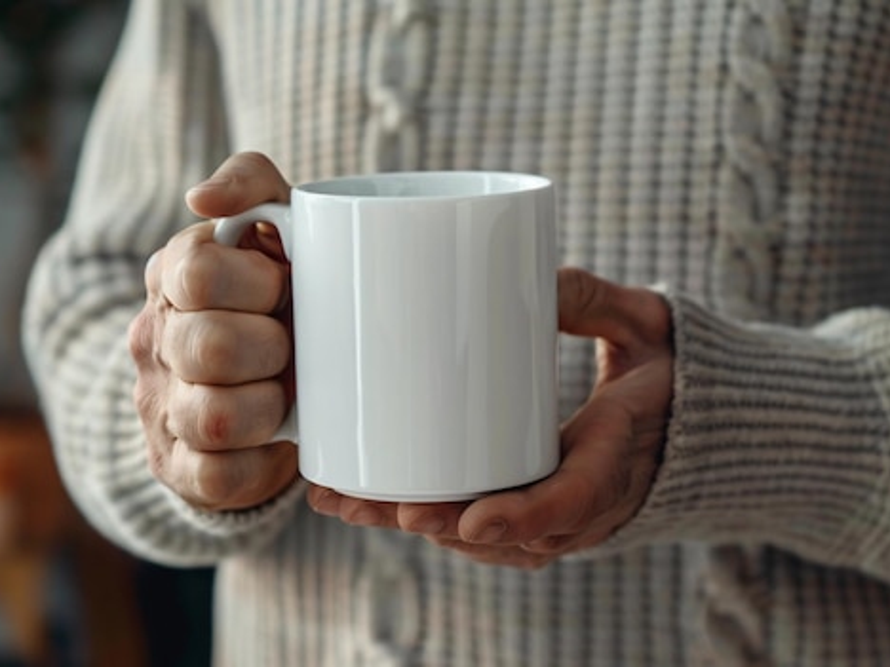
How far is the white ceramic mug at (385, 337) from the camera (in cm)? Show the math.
Edge pixels: (214, 240), (556, 240)
Actual span ≈ 11.4 cm
Span in pixels = 556 − 214 = 342 px
Focal length ≈ 1460 px
Depth = focal length × actual span ÷ span in pixels = 1460 × 11.4 ÷ 342 = 48.7 cm
